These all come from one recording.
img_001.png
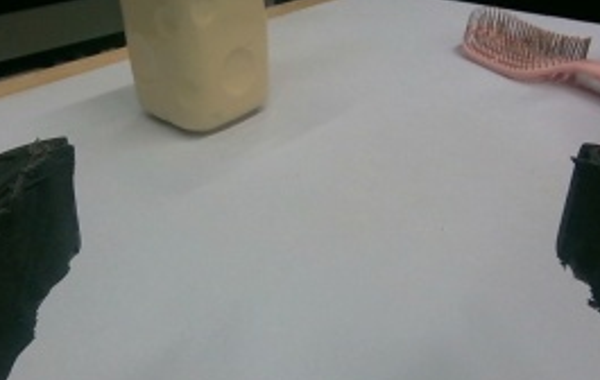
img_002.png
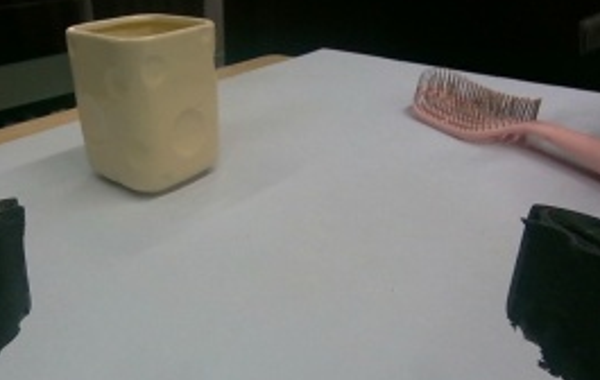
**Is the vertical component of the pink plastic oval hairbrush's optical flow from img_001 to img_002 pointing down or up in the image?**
down

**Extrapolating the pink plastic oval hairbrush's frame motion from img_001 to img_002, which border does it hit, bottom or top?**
bottom

